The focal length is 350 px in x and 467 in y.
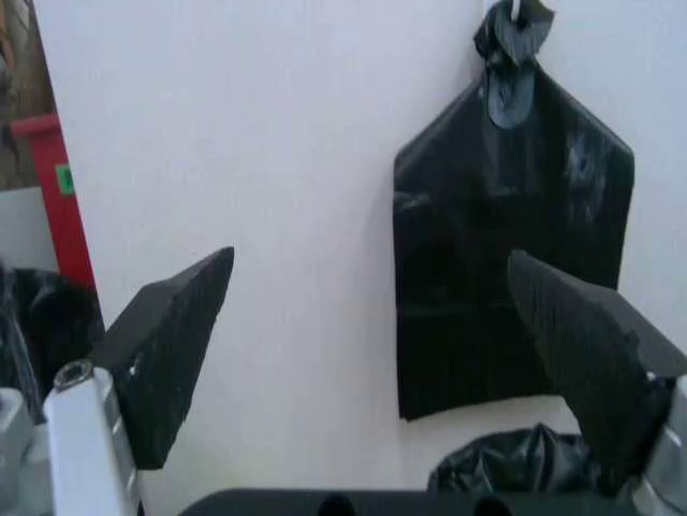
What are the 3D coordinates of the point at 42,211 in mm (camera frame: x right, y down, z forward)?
(-594, -75, 678)

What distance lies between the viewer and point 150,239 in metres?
0.496

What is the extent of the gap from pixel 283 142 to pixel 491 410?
45.2 centimetres

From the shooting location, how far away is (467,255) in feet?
1.523

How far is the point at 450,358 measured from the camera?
49.3 cm

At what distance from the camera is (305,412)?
0.556 meters

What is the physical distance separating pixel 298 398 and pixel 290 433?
0.170 ft

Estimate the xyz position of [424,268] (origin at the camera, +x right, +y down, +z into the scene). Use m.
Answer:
(0.110, 0.007, 0.462)

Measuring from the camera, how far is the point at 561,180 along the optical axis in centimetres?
45.0

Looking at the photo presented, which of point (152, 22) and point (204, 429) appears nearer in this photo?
point (152, 22)

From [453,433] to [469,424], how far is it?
29 millimetres

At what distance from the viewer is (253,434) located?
22.16 inches

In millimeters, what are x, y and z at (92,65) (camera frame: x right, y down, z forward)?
(-326, -192, 447)

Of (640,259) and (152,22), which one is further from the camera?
(640,259)

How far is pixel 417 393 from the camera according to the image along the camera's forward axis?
1.644 ft

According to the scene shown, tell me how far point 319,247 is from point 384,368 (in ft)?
0.581

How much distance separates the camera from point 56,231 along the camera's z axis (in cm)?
64.3

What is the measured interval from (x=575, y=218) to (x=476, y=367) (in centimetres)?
20.0

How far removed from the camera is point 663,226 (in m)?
0.493

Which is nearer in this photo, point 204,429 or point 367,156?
point 367,156

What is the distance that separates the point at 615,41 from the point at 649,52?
0.153ft
